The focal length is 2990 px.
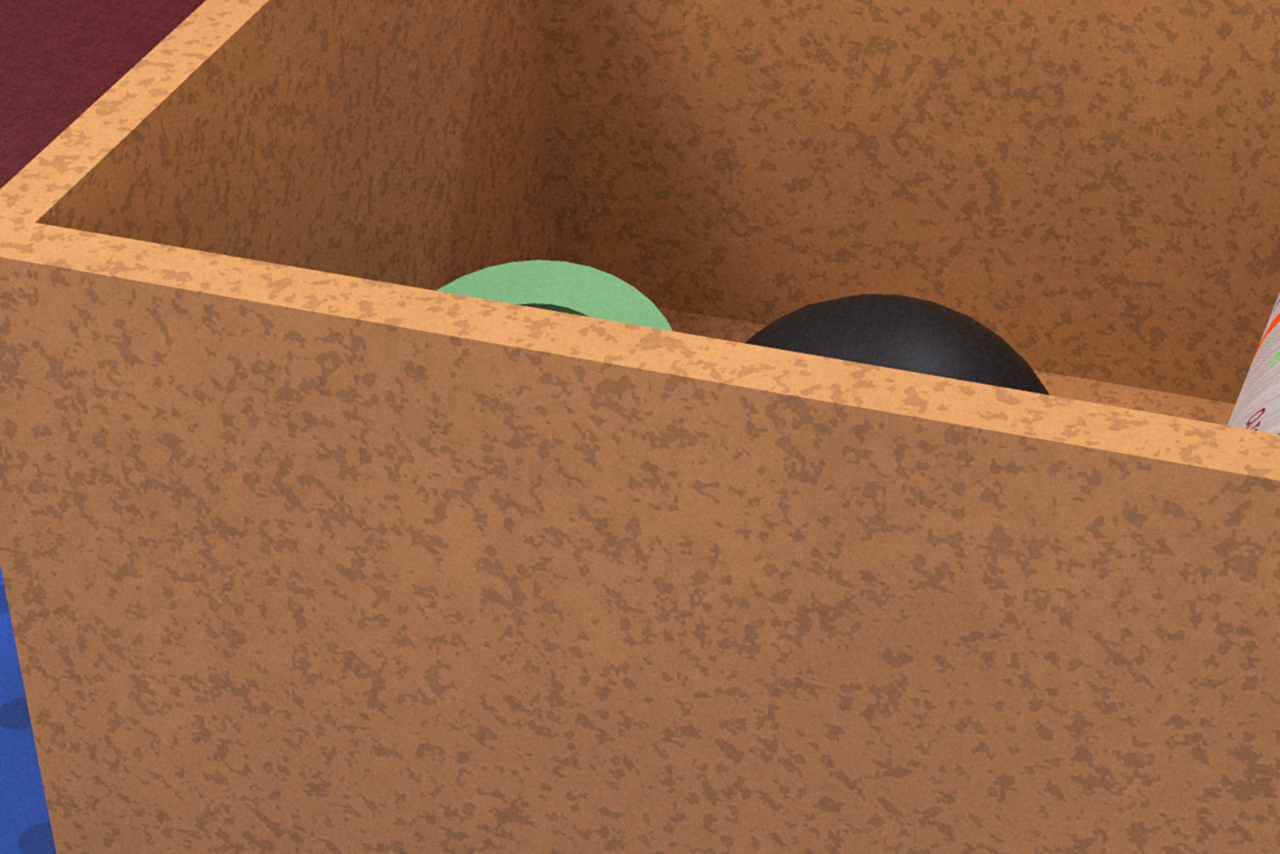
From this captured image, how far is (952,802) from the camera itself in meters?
0.403

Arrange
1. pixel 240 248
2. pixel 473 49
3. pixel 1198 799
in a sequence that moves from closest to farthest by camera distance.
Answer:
pixel 1198 799, pixel 240 248, pixel 473 49

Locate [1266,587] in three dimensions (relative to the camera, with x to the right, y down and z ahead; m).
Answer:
(0.077, 0.020, 0.365)

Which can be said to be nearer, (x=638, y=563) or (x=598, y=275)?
(x=638, y=563)

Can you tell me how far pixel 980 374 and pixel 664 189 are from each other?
0.139m

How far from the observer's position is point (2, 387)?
0.424 meters

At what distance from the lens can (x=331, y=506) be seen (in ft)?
1.358

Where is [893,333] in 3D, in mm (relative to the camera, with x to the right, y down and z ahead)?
(40, -15, 477)

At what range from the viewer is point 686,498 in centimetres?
39.0

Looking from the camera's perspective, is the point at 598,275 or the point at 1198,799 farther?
the point at 598,275

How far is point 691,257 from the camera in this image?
1.988 feet

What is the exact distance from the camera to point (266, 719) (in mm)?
442

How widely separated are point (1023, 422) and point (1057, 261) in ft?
0.696

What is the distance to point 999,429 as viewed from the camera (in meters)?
0.367

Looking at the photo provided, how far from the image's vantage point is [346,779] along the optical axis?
1.454 feet

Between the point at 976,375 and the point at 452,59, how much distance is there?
0.424ft

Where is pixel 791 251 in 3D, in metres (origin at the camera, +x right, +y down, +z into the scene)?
(0.030, -0.035, 0.596)

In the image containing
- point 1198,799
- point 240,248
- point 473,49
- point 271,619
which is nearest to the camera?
point 1198,799

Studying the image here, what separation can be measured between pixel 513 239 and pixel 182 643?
17.3 centimetres

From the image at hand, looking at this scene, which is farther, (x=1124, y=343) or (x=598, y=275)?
(x=1124, y=343)

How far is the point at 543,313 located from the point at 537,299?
90mm

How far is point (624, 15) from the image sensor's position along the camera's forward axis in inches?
22.84

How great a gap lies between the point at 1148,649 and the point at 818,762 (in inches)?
2.09
